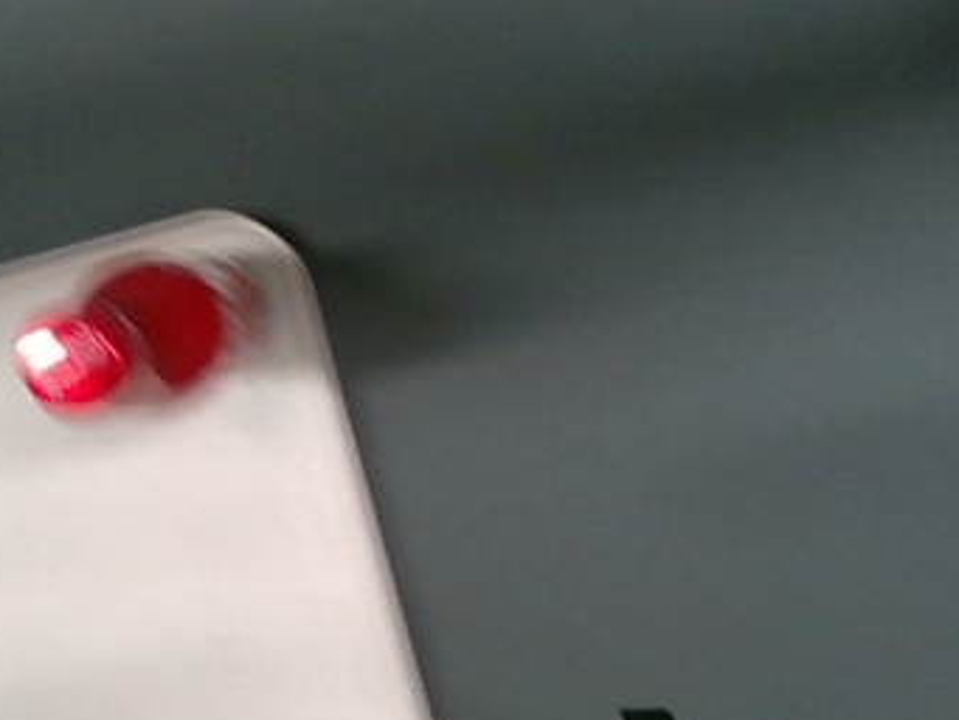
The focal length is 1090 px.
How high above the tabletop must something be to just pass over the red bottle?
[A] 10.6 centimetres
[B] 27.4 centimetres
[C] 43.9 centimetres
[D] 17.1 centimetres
D

